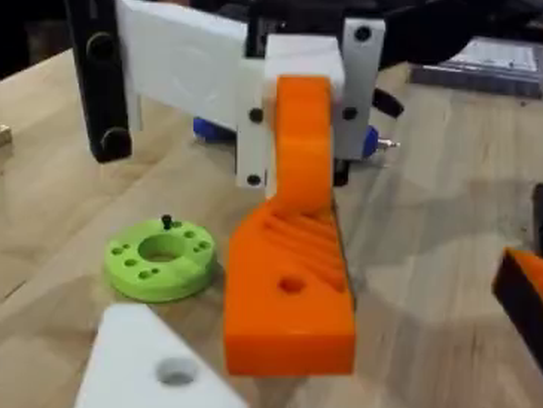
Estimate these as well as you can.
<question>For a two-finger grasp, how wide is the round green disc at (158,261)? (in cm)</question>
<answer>8.6 cm</answer>
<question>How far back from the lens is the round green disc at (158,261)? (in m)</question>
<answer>0.449 m</answer>
